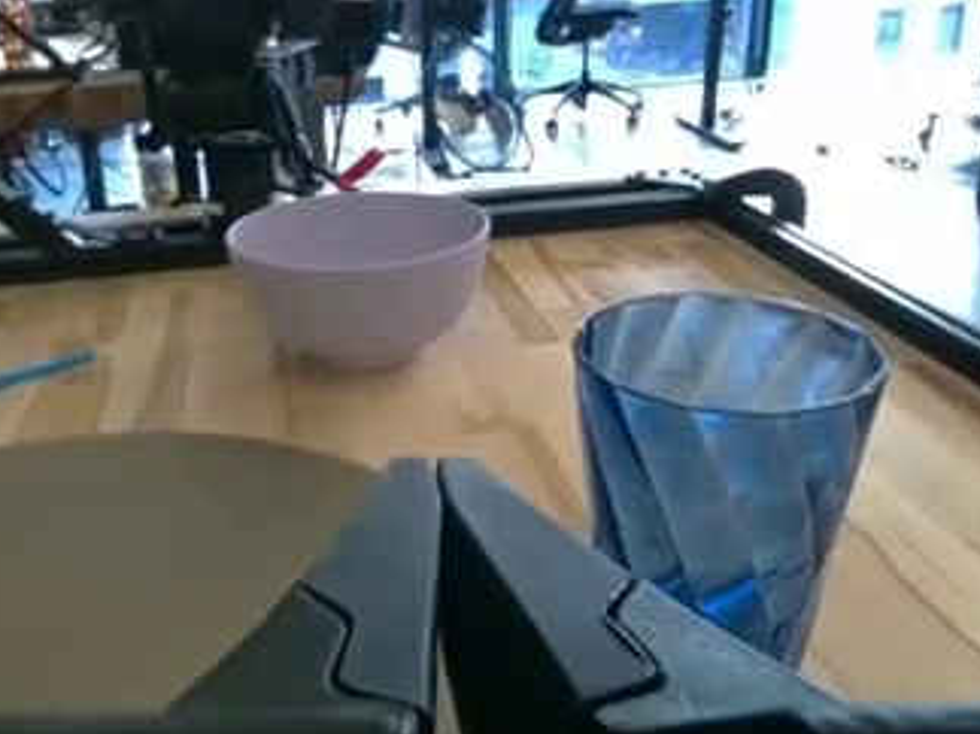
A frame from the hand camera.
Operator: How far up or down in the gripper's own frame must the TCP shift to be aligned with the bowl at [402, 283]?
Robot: down: 9.2 cm
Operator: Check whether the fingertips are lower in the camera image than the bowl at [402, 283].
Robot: yes
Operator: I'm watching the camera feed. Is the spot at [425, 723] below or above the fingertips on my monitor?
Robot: below
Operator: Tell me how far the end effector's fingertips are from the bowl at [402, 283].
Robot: 39.5 cm
